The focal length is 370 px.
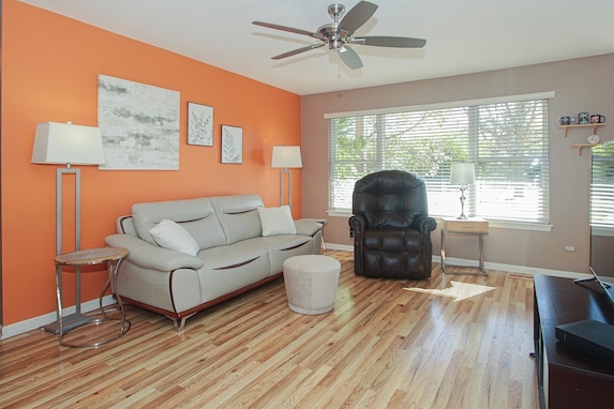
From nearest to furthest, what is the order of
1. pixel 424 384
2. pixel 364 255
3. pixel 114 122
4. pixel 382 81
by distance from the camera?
pixel 424 384
pixel 114 122
pixel 364 255
pixel 382 81

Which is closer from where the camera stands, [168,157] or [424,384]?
[424,384]

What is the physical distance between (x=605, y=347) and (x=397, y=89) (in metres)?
4.50

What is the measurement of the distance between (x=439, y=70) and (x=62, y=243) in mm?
4533

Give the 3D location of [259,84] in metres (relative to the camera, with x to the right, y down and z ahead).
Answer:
(-0.67, -1.73, 5.22)

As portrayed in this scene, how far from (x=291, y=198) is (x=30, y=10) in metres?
3.98

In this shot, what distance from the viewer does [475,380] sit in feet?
7.26

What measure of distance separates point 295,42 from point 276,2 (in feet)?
2.72

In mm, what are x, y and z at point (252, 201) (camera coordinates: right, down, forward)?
(-694, -35, 4639)

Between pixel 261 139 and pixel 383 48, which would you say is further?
pixel 261 139

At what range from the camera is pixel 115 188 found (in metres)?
3.46

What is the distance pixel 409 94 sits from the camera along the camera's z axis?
206 inches

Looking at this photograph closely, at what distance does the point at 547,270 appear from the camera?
14.6 feet

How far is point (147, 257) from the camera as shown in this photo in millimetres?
2841

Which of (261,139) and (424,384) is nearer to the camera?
(424,384)

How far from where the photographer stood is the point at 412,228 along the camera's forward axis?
4554mm

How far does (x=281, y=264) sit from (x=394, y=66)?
2.74 m

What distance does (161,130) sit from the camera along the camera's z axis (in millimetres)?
3835

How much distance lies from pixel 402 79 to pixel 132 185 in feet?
12.3

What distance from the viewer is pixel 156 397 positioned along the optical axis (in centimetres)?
203

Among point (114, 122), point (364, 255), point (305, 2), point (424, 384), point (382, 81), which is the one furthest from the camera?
point (382, 81)

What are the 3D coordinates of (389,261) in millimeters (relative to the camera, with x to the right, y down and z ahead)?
(947, 657, 4209)

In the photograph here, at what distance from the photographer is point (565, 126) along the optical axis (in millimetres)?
4221
